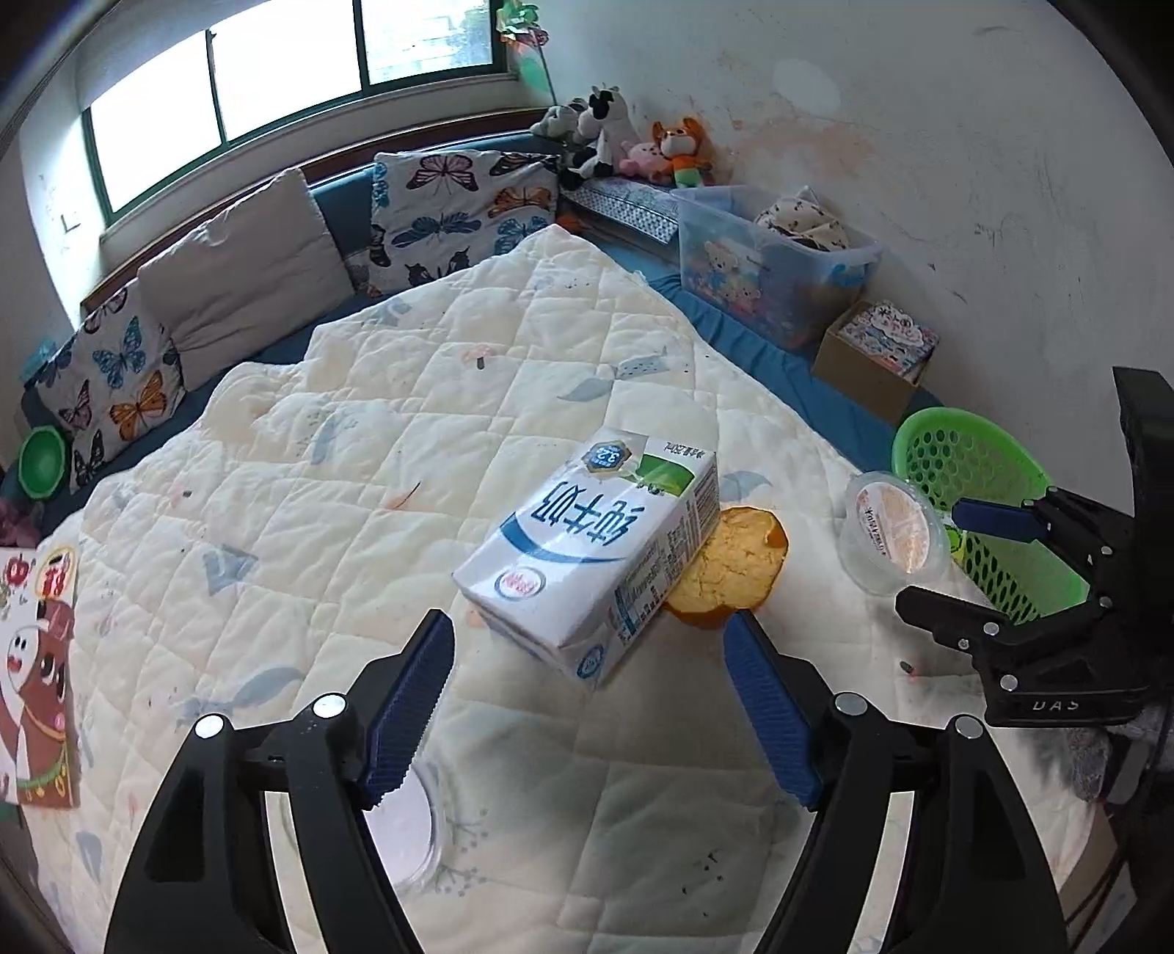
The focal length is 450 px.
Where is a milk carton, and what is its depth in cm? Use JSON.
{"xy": [585, 561], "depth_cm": 16.1}
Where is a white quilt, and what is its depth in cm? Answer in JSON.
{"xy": [287, 541], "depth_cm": 22.9}
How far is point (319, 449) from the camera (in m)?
0.274
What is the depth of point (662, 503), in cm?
17.3
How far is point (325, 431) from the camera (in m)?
0.284
